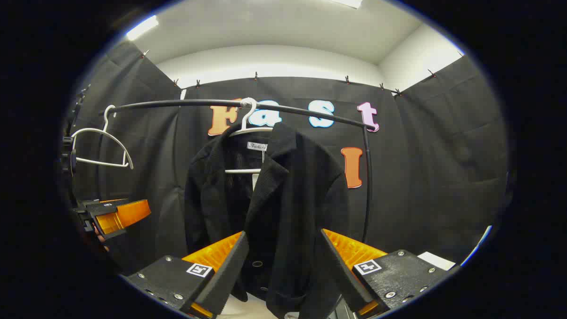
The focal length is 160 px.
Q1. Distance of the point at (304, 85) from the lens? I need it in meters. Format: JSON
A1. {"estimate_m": 1.155}

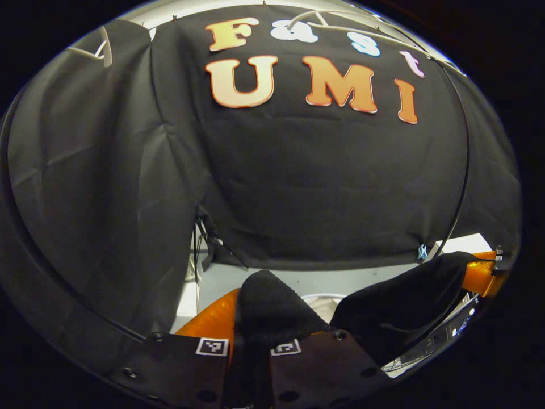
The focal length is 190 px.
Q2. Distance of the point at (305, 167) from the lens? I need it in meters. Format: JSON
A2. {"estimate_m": 0.818}

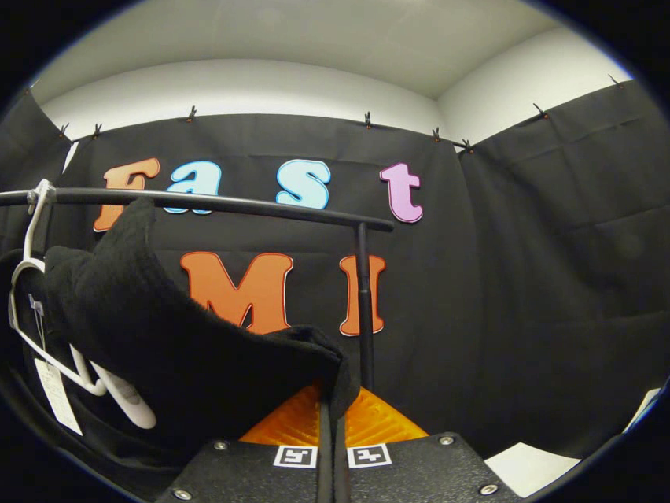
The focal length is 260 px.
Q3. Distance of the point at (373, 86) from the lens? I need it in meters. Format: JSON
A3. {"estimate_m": 1.922}

